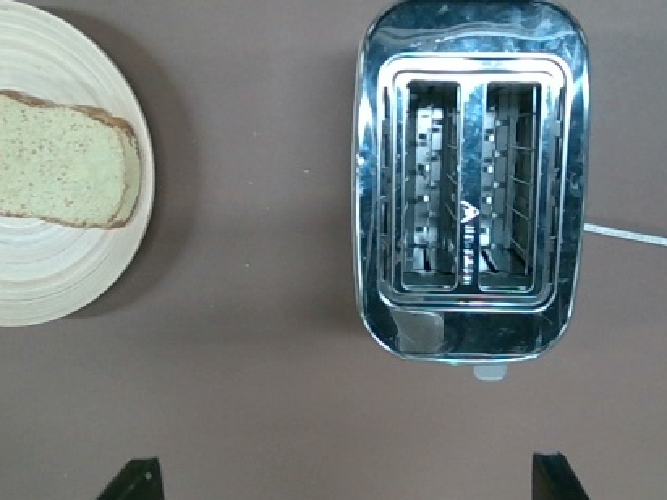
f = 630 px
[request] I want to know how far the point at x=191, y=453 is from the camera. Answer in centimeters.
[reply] 67.4
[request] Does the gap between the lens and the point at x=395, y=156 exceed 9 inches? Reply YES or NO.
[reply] YES.
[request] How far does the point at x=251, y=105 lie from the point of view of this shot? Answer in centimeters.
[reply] 59.9
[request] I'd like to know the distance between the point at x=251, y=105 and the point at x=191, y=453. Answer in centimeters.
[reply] 36.5
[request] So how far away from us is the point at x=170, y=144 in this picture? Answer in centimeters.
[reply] 61.7
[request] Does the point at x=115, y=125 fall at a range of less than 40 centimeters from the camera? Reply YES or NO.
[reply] NO.
